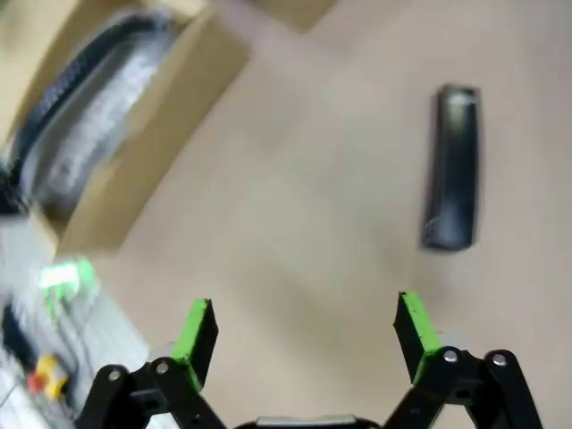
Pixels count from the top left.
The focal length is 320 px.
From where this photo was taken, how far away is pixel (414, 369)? Maybe 10.4 cm.
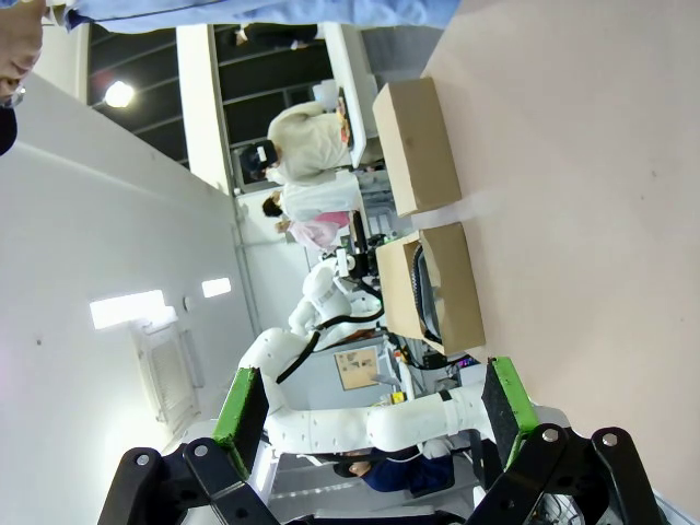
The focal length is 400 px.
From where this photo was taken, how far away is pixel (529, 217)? Maybe 47.0 cm.
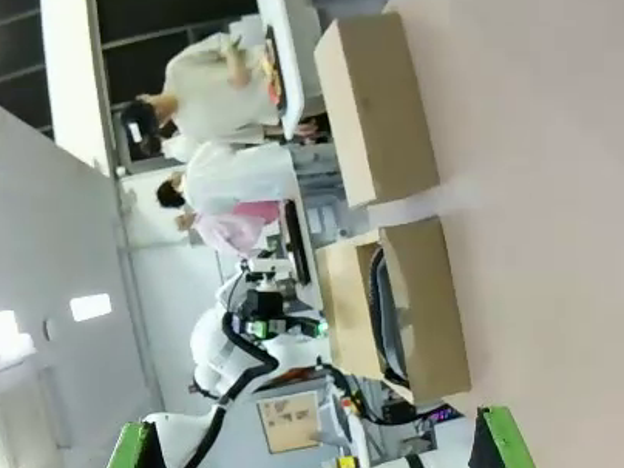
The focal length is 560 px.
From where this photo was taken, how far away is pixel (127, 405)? Maybe 472.2 cm.
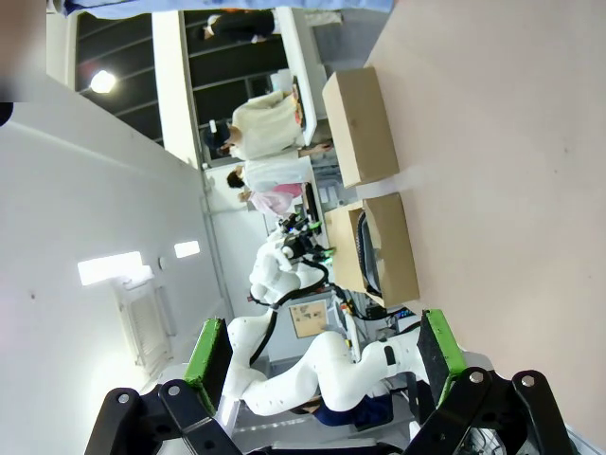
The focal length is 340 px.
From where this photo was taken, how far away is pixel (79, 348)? Maybe 180.2 cm.
